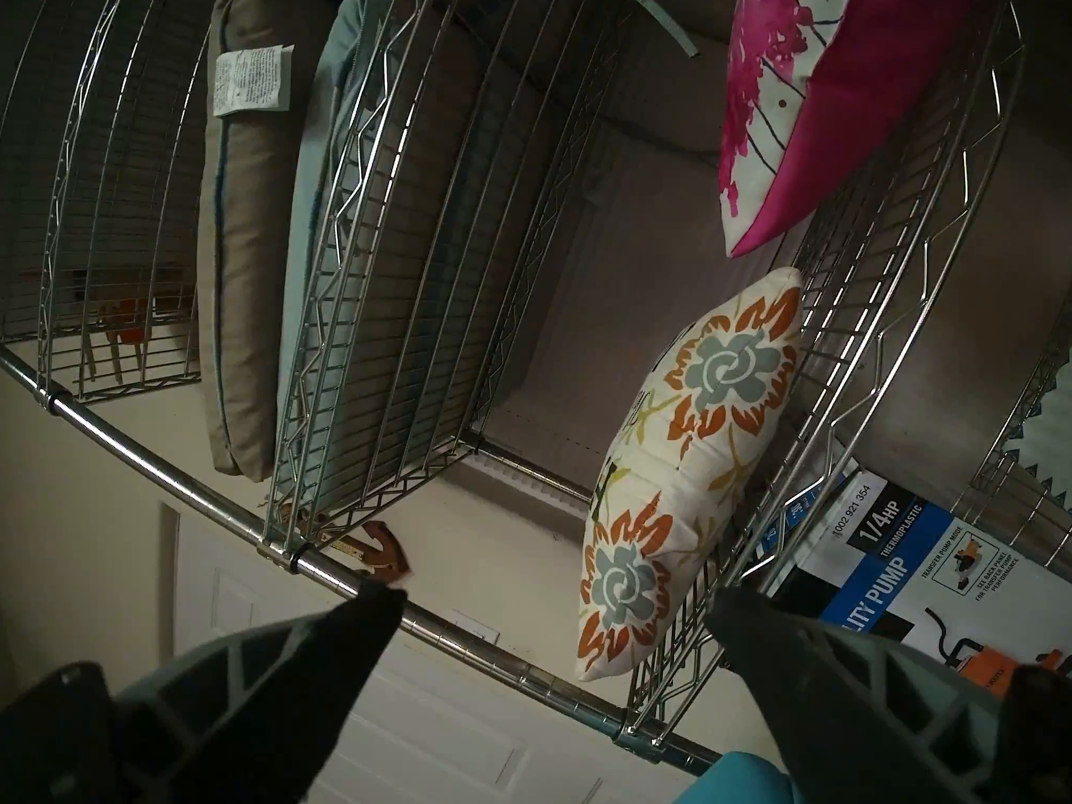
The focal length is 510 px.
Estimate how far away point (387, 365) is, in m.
0.51
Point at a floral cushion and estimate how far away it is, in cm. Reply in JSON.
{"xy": [689, 478], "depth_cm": 35.7}
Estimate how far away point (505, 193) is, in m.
0.58
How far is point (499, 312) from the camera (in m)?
0.73
